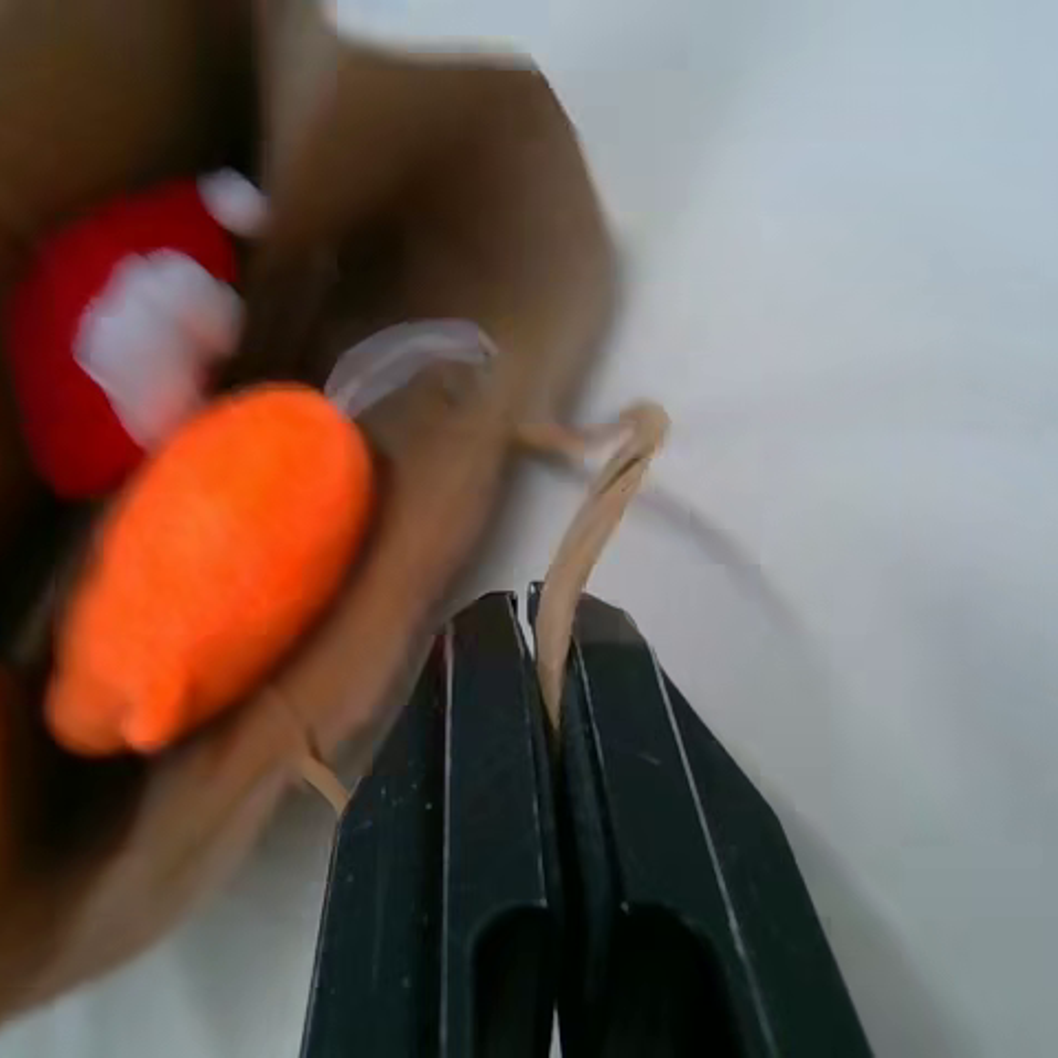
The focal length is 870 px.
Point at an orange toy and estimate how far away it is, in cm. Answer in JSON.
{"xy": [230, 541], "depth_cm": 17.4}
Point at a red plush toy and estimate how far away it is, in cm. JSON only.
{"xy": [122, 318], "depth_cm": 18.2}
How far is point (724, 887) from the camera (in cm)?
5.8
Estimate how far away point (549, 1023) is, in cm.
5.9
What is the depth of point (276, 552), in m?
0.18
